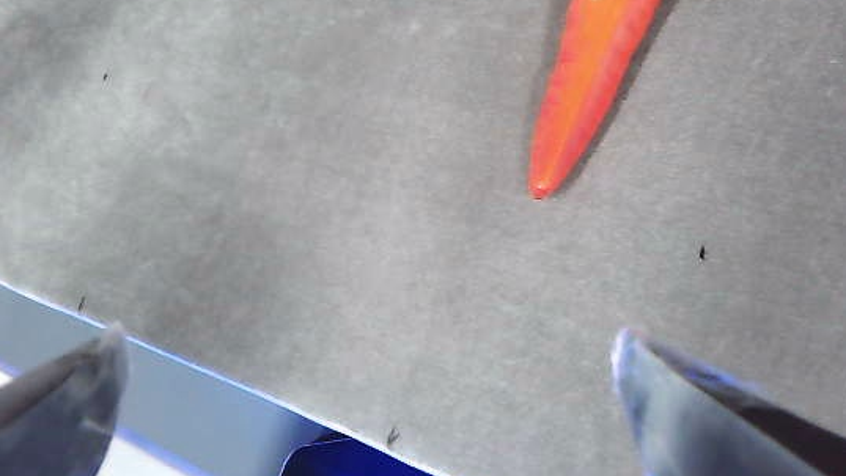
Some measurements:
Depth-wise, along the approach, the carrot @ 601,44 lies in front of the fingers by 0.216 metres.
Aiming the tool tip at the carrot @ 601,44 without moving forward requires 0.103 metres right and 0.027 metres up.
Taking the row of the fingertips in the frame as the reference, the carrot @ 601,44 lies above it.
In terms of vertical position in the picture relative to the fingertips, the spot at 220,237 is further up.
